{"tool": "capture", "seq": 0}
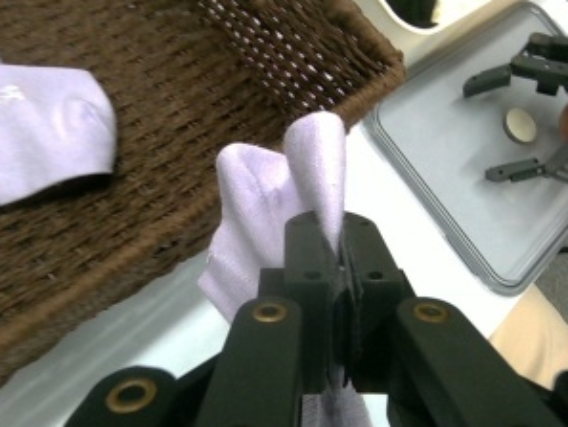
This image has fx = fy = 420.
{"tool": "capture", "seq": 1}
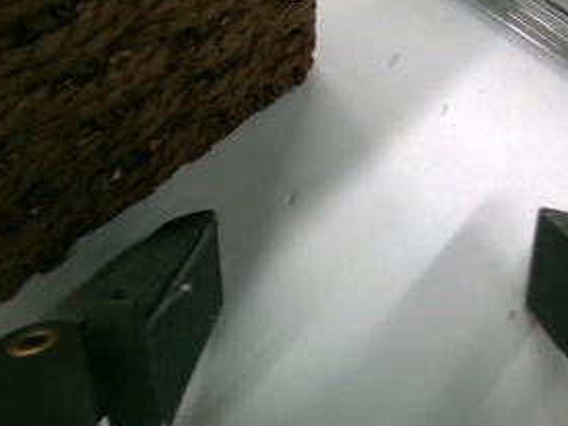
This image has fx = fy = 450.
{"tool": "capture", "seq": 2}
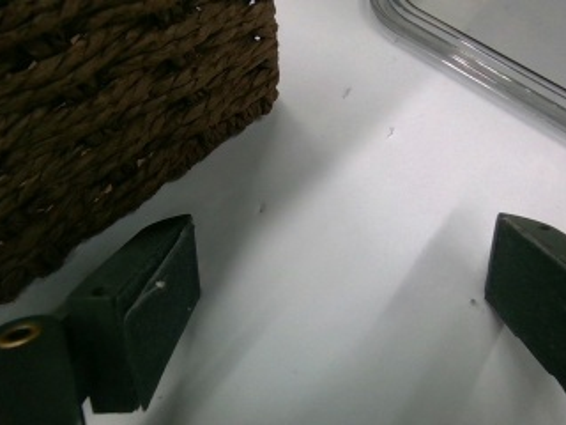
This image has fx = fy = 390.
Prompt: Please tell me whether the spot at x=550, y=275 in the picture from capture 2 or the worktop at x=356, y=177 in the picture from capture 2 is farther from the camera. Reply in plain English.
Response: My answer is the worktop at x=356, y=177 in the picture from capture 2.

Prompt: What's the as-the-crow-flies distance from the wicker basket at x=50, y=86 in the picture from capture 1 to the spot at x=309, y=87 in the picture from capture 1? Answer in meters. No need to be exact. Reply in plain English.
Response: approx 0.07 meters

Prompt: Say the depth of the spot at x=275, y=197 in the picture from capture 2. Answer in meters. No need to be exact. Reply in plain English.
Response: 0.11 meters or so.

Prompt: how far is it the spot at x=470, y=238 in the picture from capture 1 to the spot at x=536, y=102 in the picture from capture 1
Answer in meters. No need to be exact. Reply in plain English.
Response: I'd say 0.05 meters.

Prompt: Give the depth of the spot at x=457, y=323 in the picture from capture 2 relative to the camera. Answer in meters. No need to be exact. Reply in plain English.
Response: It's 0.09 meters away.

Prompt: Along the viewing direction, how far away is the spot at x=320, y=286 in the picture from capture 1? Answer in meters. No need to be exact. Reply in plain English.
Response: About 0.10 meters from the camera.

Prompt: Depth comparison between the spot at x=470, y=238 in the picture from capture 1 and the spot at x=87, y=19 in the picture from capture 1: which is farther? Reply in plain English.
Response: The spot at x=470, y=238 in the picture from capture 1.

